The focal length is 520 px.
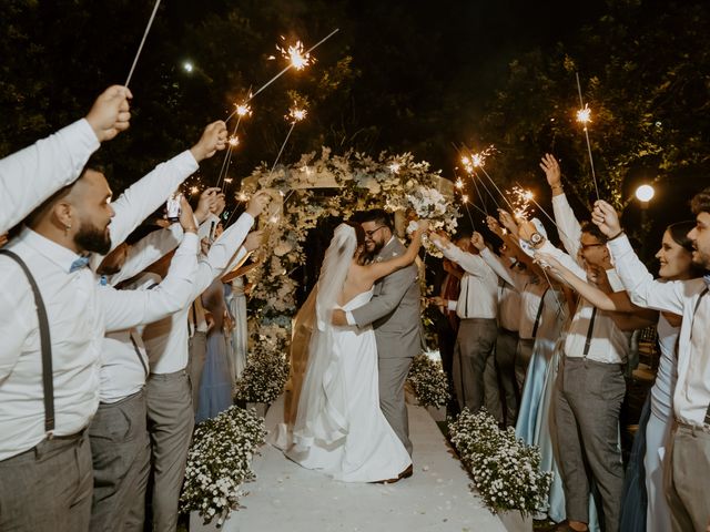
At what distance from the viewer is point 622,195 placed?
14.2 meters

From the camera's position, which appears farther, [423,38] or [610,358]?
[423,38]

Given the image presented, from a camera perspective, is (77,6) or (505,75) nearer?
(77,6)

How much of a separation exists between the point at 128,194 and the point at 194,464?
6.90 feet

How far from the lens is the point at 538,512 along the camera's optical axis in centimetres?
437

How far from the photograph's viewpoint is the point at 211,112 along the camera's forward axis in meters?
16.7

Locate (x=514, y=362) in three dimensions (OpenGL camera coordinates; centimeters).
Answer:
(199, -121, -653)

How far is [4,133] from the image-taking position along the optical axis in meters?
10.4

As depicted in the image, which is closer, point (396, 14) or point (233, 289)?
point (233, 289)

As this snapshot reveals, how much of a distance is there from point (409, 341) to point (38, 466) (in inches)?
129

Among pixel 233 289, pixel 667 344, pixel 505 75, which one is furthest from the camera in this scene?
pixel 505 75

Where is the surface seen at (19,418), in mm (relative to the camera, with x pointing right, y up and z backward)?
(-1251, -568, -1946)

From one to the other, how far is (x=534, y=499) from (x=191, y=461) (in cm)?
251

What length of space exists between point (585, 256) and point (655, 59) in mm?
9473

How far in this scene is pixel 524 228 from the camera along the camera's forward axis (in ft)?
13.2

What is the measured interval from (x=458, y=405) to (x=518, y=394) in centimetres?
127

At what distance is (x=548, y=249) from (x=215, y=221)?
3.19 meters

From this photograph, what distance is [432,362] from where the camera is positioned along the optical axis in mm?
7594

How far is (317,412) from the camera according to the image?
15.5 ft

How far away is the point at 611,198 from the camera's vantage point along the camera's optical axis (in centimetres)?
1355

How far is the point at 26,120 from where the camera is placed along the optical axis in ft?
34.1

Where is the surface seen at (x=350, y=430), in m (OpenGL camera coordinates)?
(-0.04, -1.41, -4.48)

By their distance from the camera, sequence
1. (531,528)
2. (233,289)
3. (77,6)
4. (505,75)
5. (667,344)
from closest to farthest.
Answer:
(667,344) < (531,528) < (233,289) < (77,6) < (505,75)
